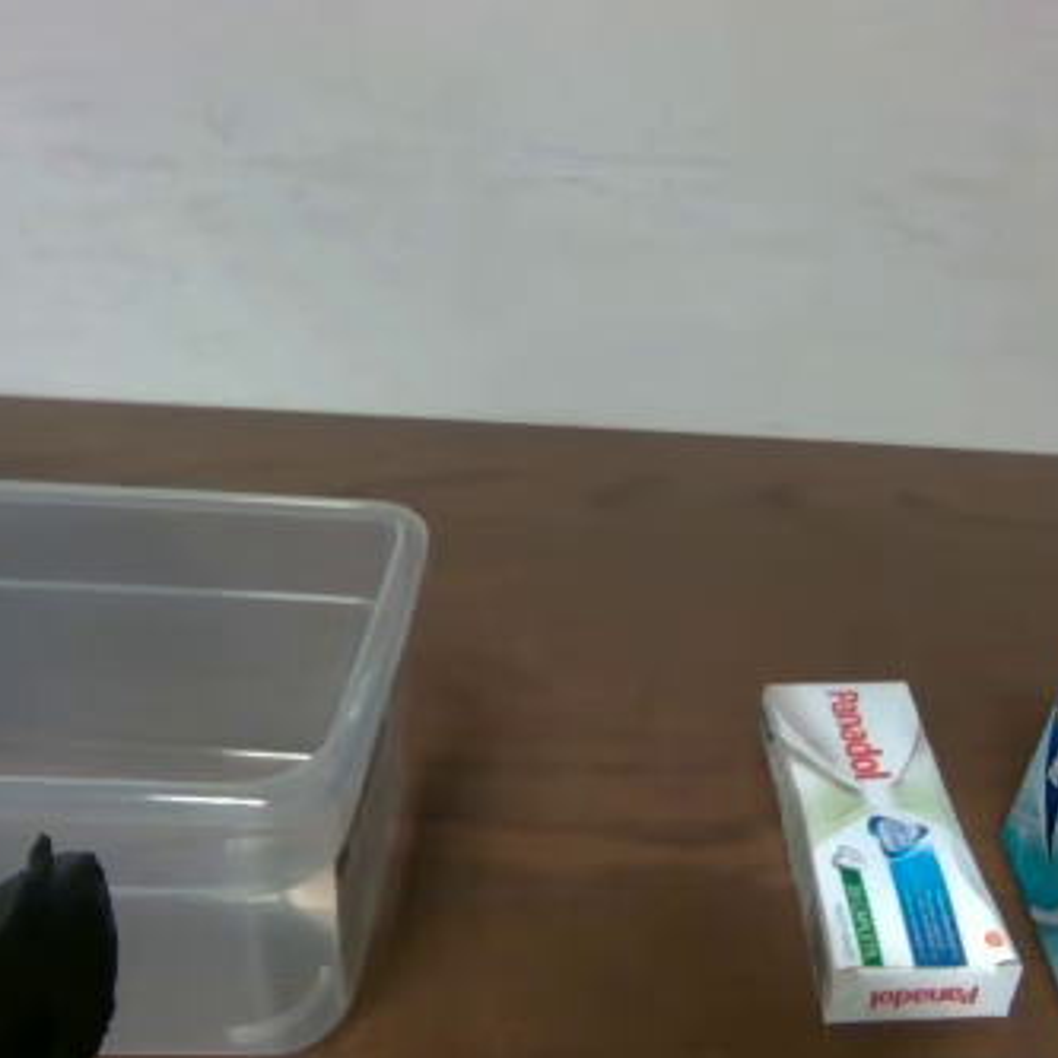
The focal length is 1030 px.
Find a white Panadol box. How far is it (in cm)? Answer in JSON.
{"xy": [916, 954], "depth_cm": 27.1}
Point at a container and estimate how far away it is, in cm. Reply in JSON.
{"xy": [103, 656], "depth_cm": 33.7}
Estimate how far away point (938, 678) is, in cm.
41.9
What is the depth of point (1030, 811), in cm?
32.4
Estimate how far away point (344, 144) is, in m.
0.536
